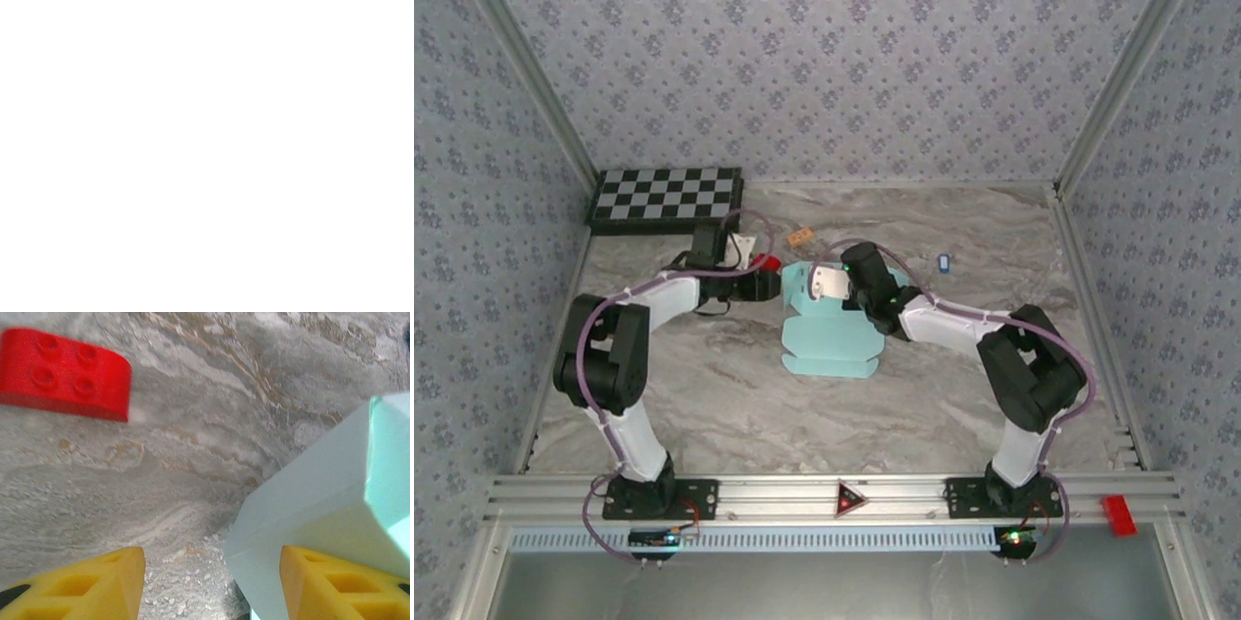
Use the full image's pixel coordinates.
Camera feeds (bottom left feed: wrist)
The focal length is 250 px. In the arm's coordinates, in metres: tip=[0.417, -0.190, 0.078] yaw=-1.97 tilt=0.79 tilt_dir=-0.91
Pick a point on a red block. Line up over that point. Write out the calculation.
Red block: at (64, 373)
Where the gripper would land: (166, 547)
Offset right in the picture ≈ -0.060 m
Offset up in the picture ≈ 0.082 m
Picture right, in the arm's axes = (cos(yaw), sin(yaw)) = (cos(-1.97), sin(-1.97)) = (-0.389, -0.921)
Picture up, in the arm's axes = (-sin(yaw), cos(yaw)) = (0.921, -0.389)
Move = offset right × picture right + offset up × picture up = -0.060 × (-0.389, -0.921) + 0.082 × (0.921, -0.389) = (0.099, 0.023) m
Target = tip + move = (0.417, -0.190) + (0.099, 0.023) = (0.516, -0.167) m
Length of the move = √(0.099² + 0.023²) = 0.102 m
Lined up before moving (within 0.02 m)? 0.102 ≥ 0.02, so no
